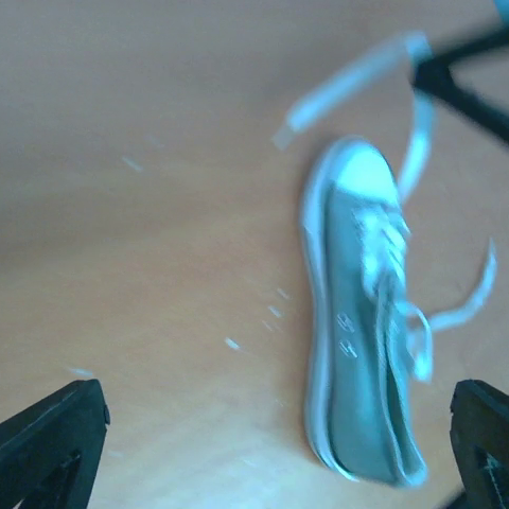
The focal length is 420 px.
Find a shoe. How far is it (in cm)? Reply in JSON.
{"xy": [367, 355], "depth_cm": 27.1}
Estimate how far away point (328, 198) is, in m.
0.315
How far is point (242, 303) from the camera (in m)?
0.291
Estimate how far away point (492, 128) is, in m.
0.161
